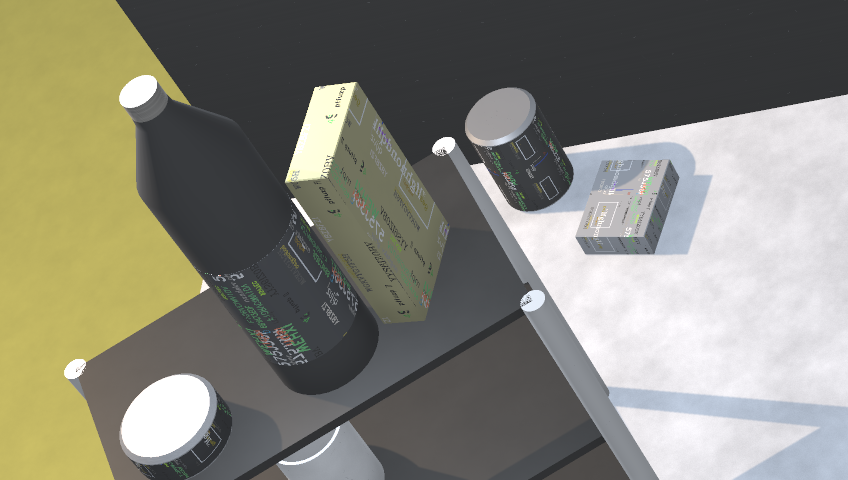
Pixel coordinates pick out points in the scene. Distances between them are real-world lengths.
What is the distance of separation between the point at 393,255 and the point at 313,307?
75mm

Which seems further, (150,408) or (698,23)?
(698,23)

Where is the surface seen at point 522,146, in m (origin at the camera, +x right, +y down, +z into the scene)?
(0.094, -0.090, 2.440)

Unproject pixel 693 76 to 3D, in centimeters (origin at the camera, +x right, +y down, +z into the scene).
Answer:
(27.3, -16.5, 257.5)

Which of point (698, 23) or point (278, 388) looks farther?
point (698, 23)

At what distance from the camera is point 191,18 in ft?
8.537

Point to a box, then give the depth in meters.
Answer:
(627, 207), 2.420 meters

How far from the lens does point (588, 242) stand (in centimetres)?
242.6

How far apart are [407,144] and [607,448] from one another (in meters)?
0.556

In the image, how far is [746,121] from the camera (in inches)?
97.15

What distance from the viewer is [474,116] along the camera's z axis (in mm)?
2465

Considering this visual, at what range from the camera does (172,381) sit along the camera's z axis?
6.529ft

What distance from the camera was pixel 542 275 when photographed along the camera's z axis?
245.1 cm

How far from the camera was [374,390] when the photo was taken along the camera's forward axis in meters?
1.944

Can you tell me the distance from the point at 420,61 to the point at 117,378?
2.172 ft

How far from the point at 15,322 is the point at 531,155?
189.2 centimetres

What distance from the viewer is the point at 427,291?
1975 mm
